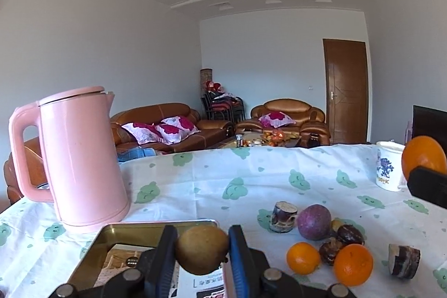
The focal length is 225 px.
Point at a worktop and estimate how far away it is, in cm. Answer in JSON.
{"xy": [282, 173], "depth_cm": 47.1}
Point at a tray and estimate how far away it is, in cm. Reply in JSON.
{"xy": [120, 231], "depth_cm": 27.5}
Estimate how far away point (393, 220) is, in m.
0.27
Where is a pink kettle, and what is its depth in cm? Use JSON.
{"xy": [80, 158], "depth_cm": 30.8}
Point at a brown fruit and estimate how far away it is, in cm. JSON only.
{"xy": [202, 250], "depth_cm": 10.0}
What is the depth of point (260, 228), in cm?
31.9
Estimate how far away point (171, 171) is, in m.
0.47
